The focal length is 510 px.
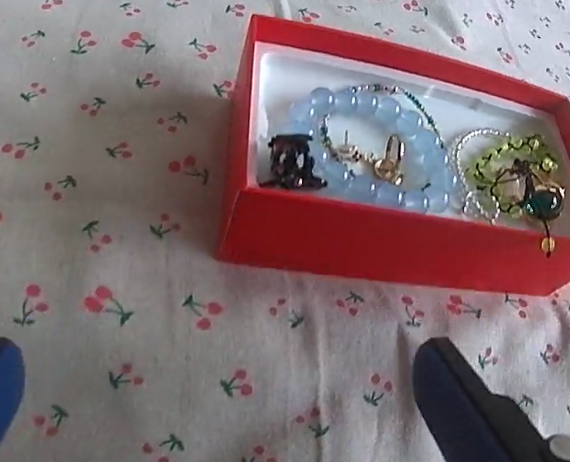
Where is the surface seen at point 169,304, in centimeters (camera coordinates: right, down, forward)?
(-4.3, 2.8, 18.6)

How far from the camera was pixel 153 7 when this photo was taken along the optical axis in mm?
266

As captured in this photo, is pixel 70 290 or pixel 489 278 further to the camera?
pixel 489 278

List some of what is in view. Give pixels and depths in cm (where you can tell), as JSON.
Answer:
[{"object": "green bead bracelet", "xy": [510, 157]}, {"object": "pale blue bead bracelet", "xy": [435, 181]}, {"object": "dark charm", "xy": [289, 165], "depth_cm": 17.6}, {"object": "red box", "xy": [402, 257], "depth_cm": 20.1}]

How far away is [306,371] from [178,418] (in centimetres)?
5.2

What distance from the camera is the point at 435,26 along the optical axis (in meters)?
0.32

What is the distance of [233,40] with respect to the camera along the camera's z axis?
0.880ft

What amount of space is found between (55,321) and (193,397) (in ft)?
0.19

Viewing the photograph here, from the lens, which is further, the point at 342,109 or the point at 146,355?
the point at 342,109

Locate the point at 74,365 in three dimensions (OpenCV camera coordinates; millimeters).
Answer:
(-73, 48, 164)

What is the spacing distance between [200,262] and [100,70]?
117mm

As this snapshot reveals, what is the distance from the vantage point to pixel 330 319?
20.3 centimetres

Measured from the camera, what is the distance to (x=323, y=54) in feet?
0.72

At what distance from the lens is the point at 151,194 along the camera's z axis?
20.8 cm

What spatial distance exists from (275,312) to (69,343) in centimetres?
7.9

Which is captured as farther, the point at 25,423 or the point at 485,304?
the point at 485,304

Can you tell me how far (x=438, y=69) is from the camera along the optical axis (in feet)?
0.75

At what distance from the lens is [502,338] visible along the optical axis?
21.9 cm
